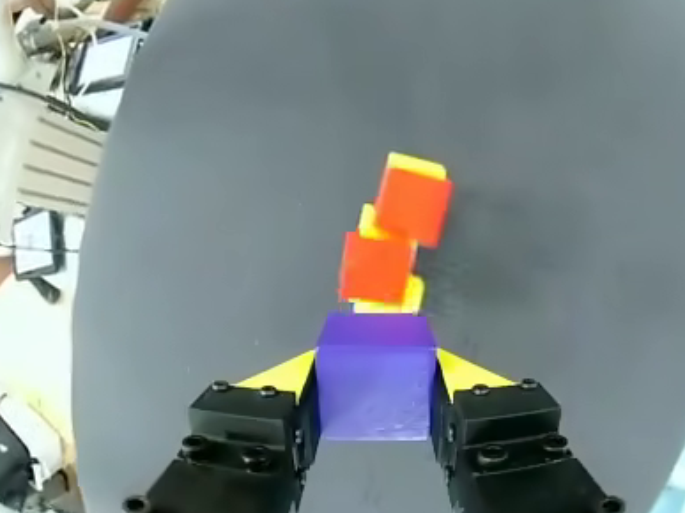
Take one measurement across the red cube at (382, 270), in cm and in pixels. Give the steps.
Real span ≈ 2.9 cm
Endpoints: (343, 265), (409, 274)
Apparent span = √((409 - 343)² + (274 - 265)²) = 67 px
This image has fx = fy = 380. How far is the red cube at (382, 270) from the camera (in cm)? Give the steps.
Depth = focal length · real span / apparent span = 380 · 2.9 / 67 = 16.4 cm
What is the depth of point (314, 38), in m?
0.300
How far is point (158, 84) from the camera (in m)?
0.298
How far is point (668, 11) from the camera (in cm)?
30.8
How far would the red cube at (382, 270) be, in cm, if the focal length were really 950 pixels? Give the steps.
Depth = focal length · real span / apparent span = 950 · 2.9 / 67 = 41.1 cm
